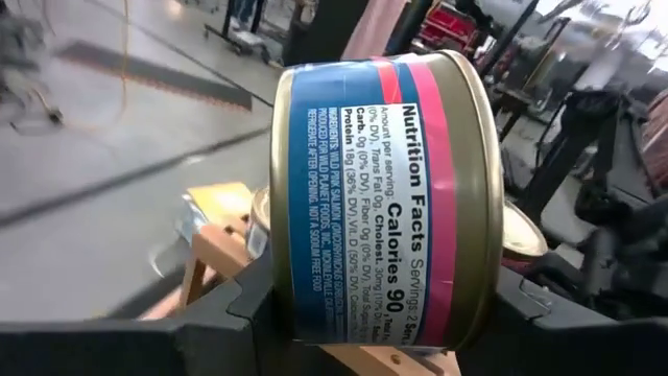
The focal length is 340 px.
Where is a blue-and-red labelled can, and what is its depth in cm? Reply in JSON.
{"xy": [386, 193], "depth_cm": 6.1}
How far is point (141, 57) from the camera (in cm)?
304.7
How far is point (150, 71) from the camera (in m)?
2.917
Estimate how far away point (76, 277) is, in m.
1.298
